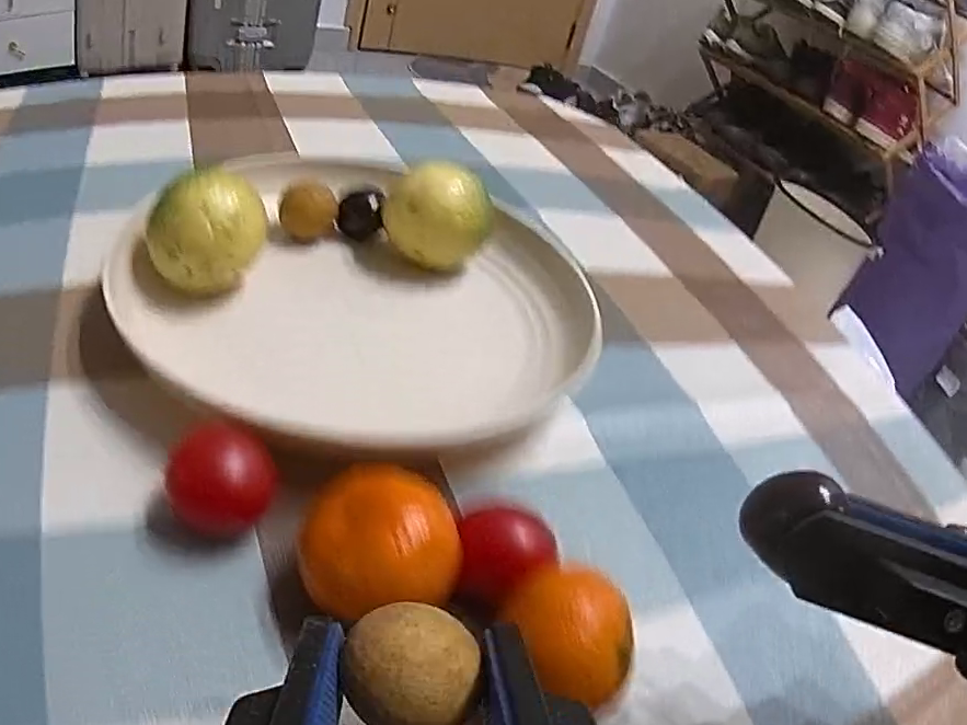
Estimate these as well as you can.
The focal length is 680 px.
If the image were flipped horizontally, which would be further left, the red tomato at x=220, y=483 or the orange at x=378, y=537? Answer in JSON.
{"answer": "the orange"}
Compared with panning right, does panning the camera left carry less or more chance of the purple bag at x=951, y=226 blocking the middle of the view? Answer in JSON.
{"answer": "less"}
